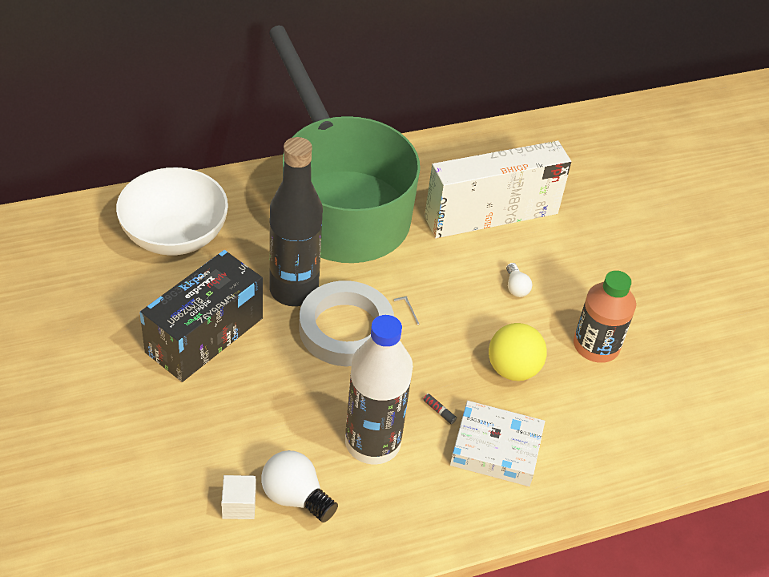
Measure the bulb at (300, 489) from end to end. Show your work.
Physical size ≈ 8.6 cm
Endpoints: (269, 459), (329, 518)
Apparent size = √((329 − 269)² + (518 − 459)²) = 84 px
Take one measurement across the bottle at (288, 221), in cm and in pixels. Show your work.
Physical size ≈ 5.8 cm
Endpoints: (270, 221), (321, 221)
Apparent size = 321 − 270 = 51 px
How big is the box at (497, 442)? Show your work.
Physical size ≈ 8.9 cm
Endpoints: (458, 432), (537, 453)
Apparent size = √((537 − 458)² + (453 − 432)²) = 82 px
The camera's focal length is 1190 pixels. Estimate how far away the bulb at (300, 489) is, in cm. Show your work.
Depth = focal length × physical size / apparent size = 1190 × 8.6 / 84 = 121.8 cm
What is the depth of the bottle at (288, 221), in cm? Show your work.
Depth = focal length × physical size / apparent size = 1190 × 5.8 / 51 = 135.3 cm
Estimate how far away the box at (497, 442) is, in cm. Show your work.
Depth = focal length × physical size / apparent size = 1190 × 8.9 / 82 = 129.2 cm
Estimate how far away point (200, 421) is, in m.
1.309
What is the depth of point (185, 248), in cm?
142.4
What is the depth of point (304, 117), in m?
1.822
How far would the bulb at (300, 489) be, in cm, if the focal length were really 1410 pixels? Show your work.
Depth = focal length × physical size / apparent size = 1410 × 8.6 / 84 = 144.4 cm
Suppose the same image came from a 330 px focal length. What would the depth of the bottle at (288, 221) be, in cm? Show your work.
Depth = focal length × physical size / apparent size = 330 × 5.8 / 51 = 37.5 cm
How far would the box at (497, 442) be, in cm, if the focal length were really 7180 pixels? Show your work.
Depth = focal length × physical size / apparent size = 7180 × 8.9 / 82 = 779.3 cm
